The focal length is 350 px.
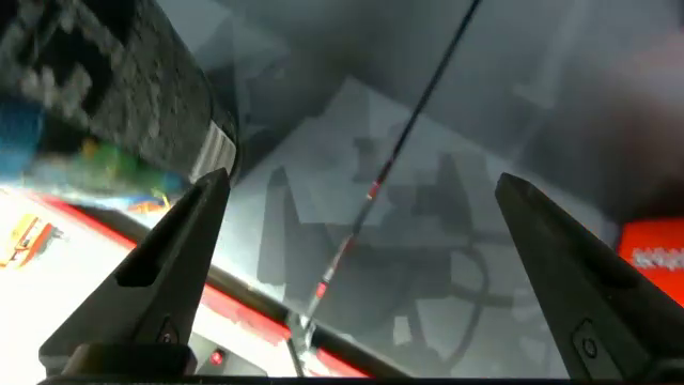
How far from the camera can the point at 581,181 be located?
0.212 metres

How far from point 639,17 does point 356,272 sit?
0.837 ft

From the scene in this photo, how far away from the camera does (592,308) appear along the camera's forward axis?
0.246 feet

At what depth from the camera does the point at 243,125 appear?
197 millimetres

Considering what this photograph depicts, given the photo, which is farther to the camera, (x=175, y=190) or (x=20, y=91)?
(x=175, y=190)

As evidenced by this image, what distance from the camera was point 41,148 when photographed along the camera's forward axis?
72mm

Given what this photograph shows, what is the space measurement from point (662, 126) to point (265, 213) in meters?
0.257

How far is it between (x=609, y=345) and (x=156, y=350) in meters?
0.087

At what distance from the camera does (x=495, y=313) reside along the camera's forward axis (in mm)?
189

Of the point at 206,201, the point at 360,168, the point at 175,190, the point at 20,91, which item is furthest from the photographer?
the point at 360,168

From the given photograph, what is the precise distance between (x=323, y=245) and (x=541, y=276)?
112mm

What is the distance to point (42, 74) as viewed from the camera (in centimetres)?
6.4

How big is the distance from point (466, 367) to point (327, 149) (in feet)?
0.452

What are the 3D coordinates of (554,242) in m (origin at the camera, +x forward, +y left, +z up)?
(0.089, -0.054, -0.013)

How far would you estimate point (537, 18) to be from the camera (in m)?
0.235

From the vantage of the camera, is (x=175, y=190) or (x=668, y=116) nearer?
(x=175, y=190)

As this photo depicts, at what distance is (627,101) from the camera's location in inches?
8.96

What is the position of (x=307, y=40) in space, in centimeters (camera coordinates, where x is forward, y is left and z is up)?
(21.2, 2.0, 9.1)

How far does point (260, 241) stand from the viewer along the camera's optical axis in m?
0.184

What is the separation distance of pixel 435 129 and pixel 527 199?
113 mm

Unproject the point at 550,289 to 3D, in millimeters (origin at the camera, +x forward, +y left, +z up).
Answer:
(91, -55, -26)

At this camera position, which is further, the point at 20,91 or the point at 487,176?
the point at 487,176

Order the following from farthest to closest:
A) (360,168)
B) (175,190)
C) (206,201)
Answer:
(360,168)
(175,190)
(206,201)
